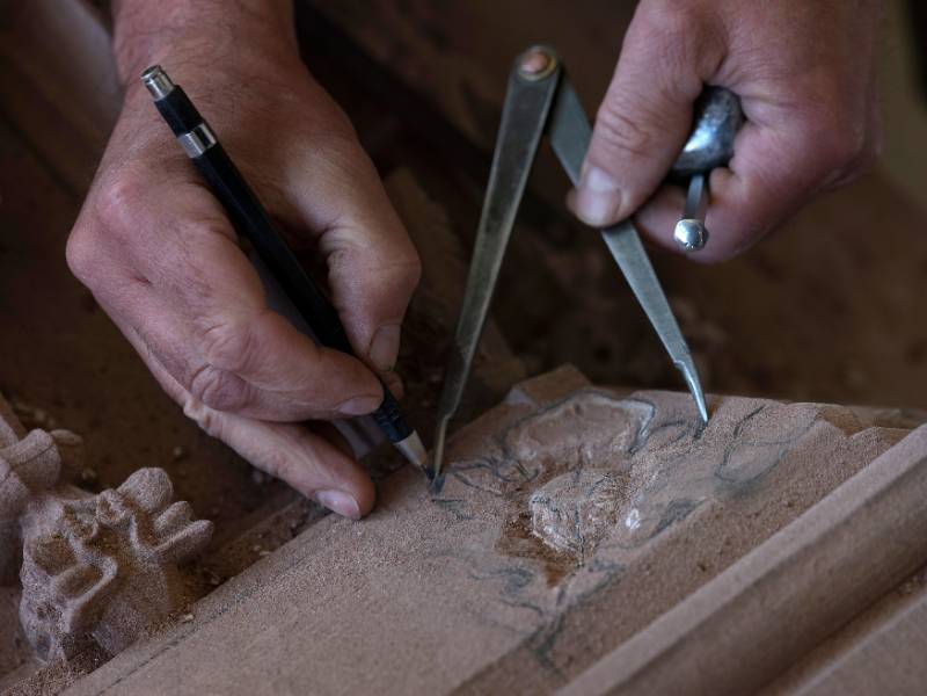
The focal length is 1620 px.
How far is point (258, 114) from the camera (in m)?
0.501
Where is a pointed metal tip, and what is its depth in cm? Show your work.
Position in the image: (694, 385)
Edges: (685, 359), (707, 423)
Apparent size = sqrt((707 - 685)^2 + (423 - 359)^2) = 68 px
True size ≈ 2.0 cm
Depth = focal length * true size / apparent size = 1620 * 2.0 / 68 = 47.6 cm
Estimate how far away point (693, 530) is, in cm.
42.0
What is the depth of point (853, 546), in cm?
41.0
